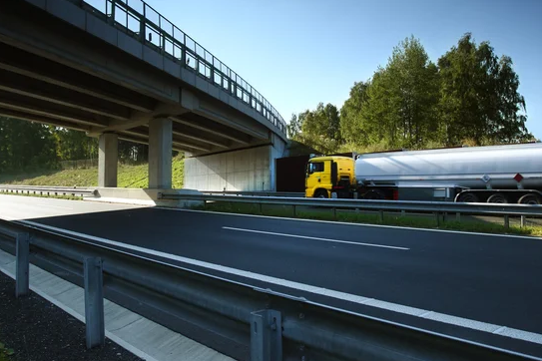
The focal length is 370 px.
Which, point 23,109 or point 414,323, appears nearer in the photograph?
point 414,323

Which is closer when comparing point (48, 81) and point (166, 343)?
point (166, 343)

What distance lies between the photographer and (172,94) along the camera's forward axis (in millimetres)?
20162

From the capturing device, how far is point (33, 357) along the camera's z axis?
3151 millimetres

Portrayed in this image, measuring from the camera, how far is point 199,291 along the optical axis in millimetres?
2576

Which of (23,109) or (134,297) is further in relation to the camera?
(23,109)

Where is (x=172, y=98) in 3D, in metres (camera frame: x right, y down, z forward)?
(-5.38, -4.48, 20.15)

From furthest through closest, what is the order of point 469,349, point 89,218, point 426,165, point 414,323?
point 426,165 > point 89,218 > point 414,323 > point 469,349

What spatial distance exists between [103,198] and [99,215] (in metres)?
10.4

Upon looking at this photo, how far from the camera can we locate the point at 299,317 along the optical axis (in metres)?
1.99

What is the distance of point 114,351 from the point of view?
10.7ft

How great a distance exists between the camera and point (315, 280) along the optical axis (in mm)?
5493

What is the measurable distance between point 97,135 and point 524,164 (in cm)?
2683

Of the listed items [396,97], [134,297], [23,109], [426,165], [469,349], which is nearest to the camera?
[469,349]

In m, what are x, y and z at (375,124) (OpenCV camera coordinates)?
(11.85, -6.38, 41.80)

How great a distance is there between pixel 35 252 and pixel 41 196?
30.7m

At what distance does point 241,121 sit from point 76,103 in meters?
11.6

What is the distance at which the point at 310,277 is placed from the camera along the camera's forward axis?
5.66m

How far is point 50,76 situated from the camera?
15772 mm

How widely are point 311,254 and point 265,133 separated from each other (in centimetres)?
2700

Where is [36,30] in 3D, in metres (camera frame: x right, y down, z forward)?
(-8.01, -5.13, 12.66)

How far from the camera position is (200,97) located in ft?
74.9

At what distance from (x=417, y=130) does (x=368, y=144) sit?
19.4 feet
